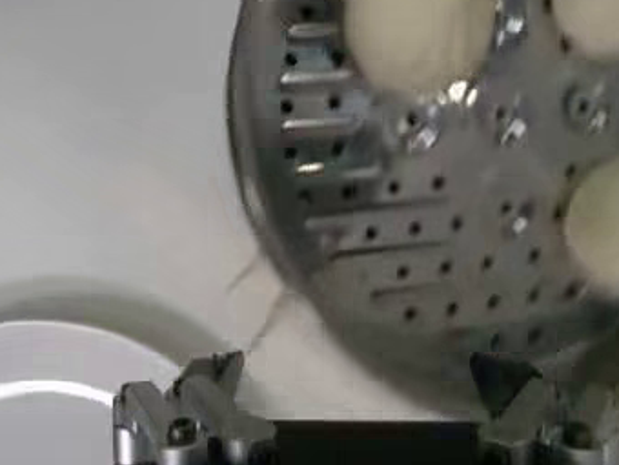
What depth would a depth sensor at the camera report for the point at (268, 254)?
A) 130.8 cm B) 24.5 cm C) 74.8 cm D) 42.8 cm
Answer:
B)
Could you estimate how far the point at (59, 389) is from the camera?
A) 42.7 cm B) 80.2 cm
Answer:
A)
which one closer to camera, the point at (281, 323) or the point at (84, 135)?
A) the point at (281, 323) B) the point at (84, 135)
Answer:
A)
From where this photo was taken, how far away is the point at (383, 53)?
A) 19.7 cm B) 27.6 cm
Answer:
B)
